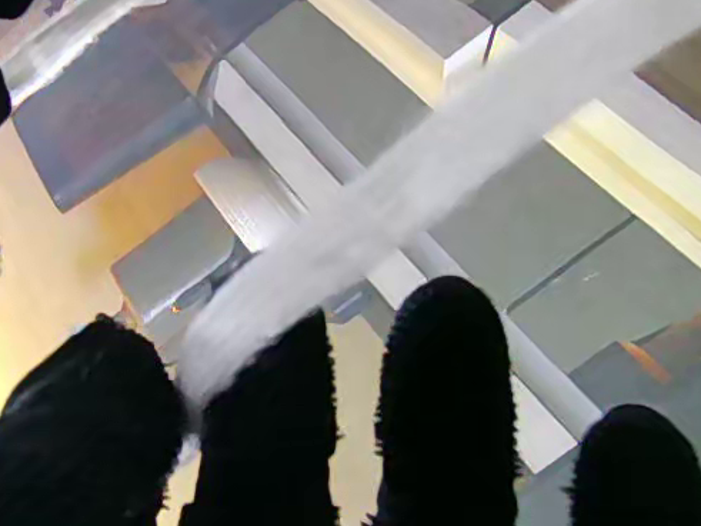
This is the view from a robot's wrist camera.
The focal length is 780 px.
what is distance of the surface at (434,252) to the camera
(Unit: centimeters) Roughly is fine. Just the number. 46
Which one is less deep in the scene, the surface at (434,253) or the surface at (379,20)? surface at (434,253)
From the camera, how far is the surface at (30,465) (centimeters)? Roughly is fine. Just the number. 6
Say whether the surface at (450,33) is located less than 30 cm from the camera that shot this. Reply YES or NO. NO
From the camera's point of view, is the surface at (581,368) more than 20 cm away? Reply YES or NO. YES
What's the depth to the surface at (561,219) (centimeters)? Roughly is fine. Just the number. 44
